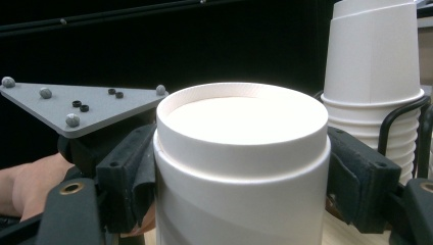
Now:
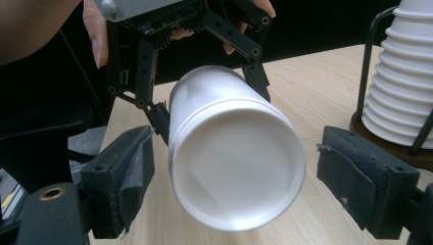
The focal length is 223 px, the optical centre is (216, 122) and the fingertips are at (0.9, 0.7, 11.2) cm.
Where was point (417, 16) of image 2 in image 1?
[346, 105]
